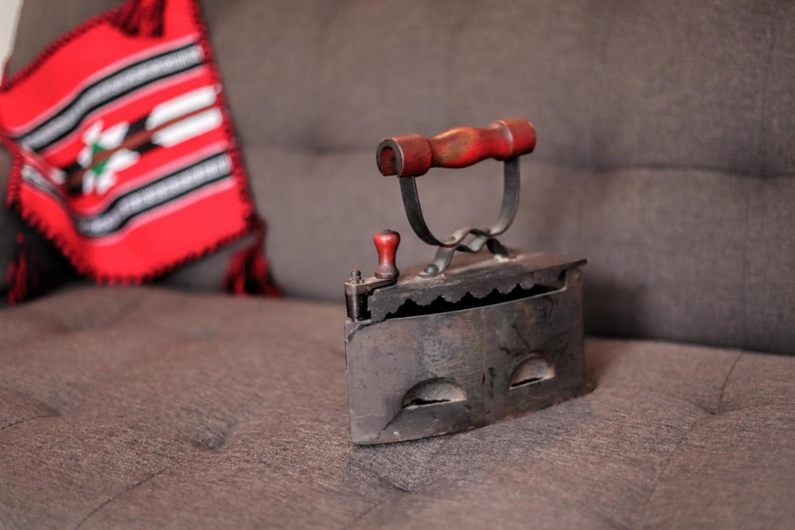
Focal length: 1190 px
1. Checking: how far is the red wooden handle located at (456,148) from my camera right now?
83.7 centimetres
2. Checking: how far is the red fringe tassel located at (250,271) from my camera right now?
118.3 centimetres
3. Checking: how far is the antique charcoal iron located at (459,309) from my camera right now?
82.2 centimetres
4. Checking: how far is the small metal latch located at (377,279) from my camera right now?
80.6 centimetres
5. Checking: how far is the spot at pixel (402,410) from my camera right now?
80.8 centimetres
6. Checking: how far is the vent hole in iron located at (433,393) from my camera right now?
82.3 centimetres
